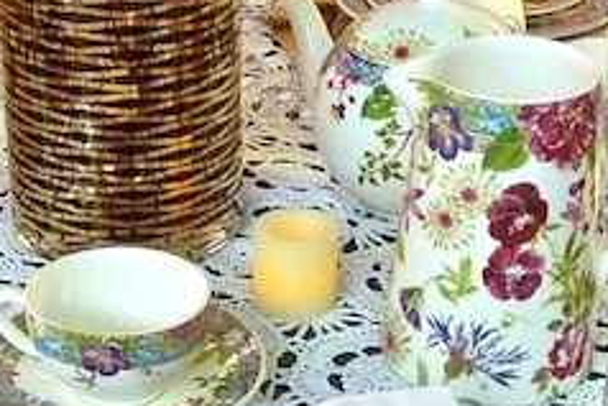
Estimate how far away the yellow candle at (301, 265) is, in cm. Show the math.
Edges: (296, 208), (296, 322)
Actual span ≈ 6.8 cm
Span in pixels = 322 - 208 = 114 px
Focal length ≈ 1470 px
Depth = focal length · actual span / span in pixels = 1470 · 6.8 / 114 = 87.7 cm
